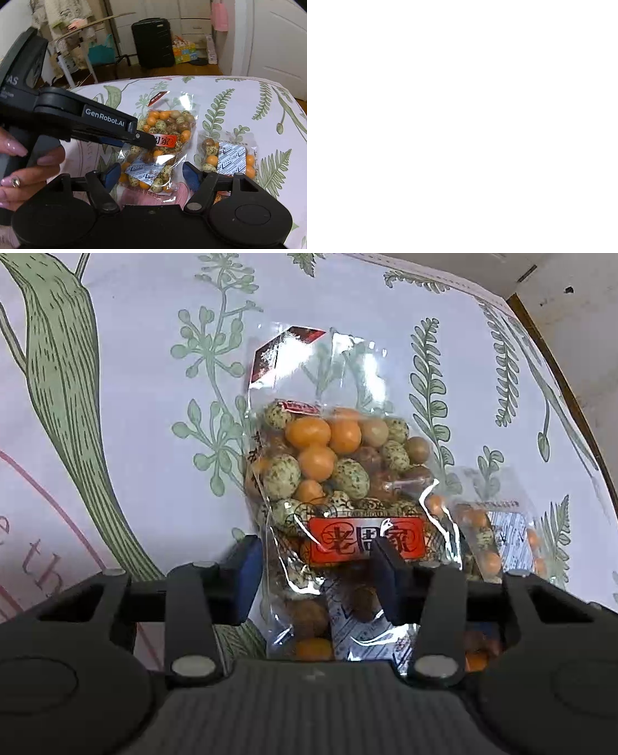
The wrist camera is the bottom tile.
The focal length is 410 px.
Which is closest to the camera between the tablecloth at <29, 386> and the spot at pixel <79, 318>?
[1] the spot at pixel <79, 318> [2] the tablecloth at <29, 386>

2

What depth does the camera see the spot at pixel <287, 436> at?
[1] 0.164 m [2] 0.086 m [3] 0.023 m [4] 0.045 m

1

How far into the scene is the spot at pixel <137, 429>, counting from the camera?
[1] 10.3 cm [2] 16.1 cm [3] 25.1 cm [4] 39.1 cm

2

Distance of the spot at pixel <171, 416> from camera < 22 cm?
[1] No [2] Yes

2

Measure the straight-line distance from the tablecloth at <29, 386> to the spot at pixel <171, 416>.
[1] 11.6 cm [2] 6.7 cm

2

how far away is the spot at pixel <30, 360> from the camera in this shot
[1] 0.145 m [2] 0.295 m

1

